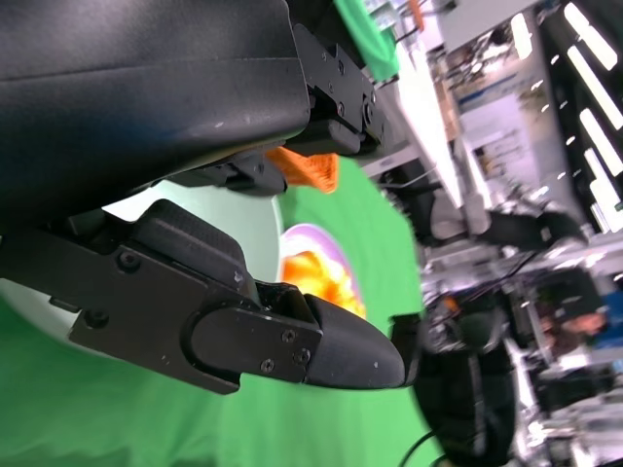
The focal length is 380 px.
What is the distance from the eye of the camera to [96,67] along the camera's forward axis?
0.050 m

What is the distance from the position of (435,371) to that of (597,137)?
6.396 metres

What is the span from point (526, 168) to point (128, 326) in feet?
22.273

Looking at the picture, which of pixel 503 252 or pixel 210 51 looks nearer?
pixel 210 51

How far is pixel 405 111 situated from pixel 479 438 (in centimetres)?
102.4

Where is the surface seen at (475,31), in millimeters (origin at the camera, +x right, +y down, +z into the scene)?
(503, -648, 1206)

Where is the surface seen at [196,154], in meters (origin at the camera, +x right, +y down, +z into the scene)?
(-0.020, -0.013, 0.061)

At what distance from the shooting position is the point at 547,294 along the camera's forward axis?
310.1 cm

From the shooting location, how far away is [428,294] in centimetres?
283.9

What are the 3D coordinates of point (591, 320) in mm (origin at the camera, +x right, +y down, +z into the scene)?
(2198, 697, 3030)

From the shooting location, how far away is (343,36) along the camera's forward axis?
0.949 m

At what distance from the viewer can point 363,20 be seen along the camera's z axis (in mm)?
924

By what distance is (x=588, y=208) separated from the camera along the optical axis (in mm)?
5583

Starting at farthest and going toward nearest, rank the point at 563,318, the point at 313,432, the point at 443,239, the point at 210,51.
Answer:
1. the point at 563,318
2. the point at 443,239
3. the point at 313,432
4. the point at 210,51

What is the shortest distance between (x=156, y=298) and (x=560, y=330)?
12.385 feet

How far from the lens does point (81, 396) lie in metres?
0.239

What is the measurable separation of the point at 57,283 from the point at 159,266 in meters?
0.017

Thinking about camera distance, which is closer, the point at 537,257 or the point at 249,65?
the point at 249,65

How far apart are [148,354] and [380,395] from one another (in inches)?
21.90

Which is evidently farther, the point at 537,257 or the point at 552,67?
the point at 552,67

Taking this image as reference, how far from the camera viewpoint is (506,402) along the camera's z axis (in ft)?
1.057

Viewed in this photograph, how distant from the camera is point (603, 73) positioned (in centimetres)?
498.5

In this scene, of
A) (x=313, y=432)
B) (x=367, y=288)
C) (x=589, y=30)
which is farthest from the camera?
(x=589, y=30)
